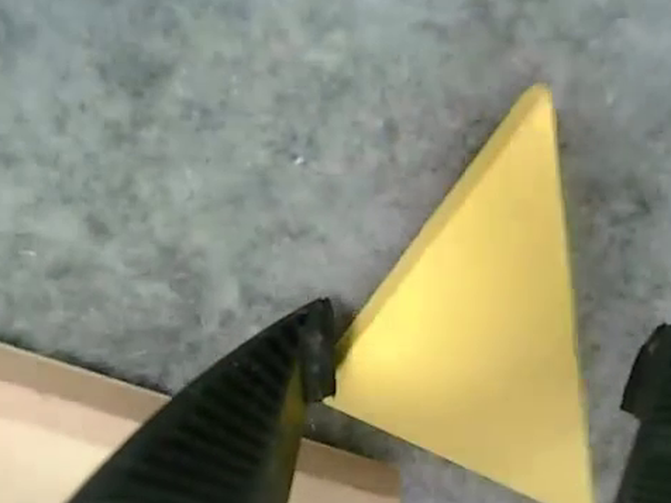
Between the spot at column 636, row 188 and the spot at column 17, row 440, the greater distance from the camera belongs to the spot at column 17, row 440.
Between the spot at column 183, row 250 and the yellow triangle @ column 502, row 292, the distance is 5.8 cm.
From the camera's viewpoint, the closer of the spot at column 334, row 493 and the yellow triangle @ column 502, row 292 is the yellow triangle @ column 502, row 292.
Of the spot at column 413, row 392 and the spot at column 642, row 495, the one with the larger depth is the spot at column 413, row 392.
